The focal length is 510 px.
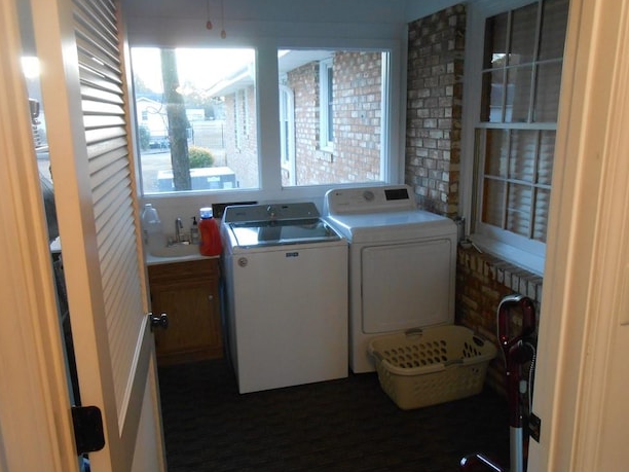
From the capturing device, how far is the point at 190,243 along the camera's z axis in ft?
11.3

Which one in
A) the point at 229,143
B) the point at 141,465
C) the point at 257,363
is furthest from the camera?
the point at 229,143

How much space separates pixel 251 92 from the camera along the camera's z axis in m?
3.60

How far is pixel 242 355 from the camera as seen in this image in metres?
2.93

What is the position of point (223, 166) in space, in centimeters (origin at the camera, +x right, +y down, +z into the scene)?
(-65, -50, 359)

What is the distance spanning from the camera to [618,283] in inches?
37.2

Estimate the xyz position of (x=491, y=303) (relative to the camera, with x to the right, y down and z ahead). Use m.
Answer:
(1.03, 0.39, 2.96)

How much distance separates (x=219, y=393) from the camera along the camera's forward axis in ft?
9.85

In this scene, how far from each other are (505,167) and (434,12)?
1107mm

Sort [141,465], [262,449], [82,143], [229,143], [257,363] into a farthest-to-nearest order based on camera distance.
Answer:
1. [229,143]
2. [257,363]
3. [262,449]
4. [141,465]
5. [82,143]

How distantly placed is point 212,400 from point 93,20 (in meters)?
2.36

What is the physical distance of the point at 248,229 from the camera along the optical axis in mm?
3159

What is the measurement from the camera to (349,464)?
2.38 m

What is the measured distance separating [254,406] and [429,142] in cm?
207

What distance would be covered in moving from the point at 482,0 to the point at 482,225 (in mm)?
1354

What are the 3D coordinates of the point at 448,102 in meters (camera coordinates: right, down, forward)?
(0.85, -0.85, 3.24)

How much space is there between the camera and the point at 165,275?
3.12m

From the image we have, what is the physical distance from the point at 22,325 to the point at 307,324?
2306mm

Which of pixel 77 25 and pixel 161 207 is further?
pixel 161 207

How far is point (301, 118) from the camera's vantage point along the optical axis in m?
4.67

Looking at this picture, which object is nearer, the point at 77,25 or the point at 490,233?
the point at 77,25

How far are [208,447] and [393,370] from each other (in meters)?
1.02

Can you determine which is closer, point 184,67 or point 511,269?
point 511,269
